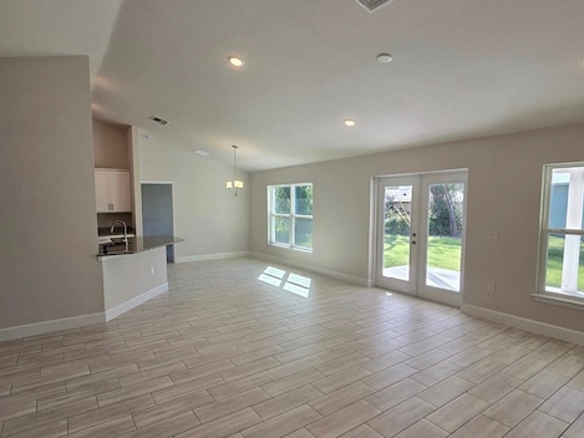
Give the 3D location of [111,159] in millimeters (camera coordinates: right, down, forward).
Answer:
(-4043, -1305, 7092)

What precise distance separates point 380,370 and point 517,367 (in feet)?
4.19

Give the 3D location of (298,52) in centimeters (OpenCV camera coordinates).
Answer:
(4, -153, 317)

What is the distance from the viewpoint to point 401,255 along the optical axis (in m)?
5.70

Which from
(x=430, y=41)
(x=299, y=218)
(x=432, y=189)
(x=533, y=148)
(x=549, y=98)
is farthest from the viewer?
(x=299, y=218)

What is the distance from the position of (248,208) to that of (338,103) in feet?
18.4

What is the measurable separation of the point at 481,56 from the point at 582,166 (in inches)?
78.2

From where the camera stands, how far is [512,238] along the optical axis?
428cm

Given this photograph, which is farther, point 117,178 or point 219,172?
point 219,172

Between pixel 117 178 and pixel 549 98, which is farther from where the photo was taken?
pixel 117 178

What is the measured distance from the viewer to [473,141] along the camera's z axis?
4.61 meters

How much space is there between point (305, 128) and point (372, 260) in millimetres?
2623

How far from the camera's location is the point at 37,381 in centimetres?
256

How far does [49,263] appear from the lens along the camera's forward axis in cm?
355

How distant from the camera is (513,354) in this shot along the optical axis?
11.4ft

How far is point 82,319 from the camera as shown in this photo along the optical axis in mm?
3769

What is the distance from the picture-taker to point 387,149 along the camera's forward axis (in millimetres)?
5592

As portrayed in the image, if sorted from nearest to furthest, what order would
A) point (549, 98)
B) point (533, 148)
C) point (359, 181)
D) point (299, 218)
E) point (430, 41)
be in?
point (430, 41) → point (549, 98) → point (533, 148) → point (359, 181) → point (299, 218)

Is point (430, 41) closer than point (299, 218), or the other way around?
point (430, 41)

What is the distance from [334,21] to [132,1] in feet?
5.53

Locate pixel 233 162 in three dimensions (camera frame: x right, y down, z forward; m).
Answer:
(-1.52, -1.41, 8.32)

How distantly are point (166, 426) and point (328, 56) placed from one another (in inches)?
130

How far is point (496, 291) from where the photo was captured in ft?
14.5
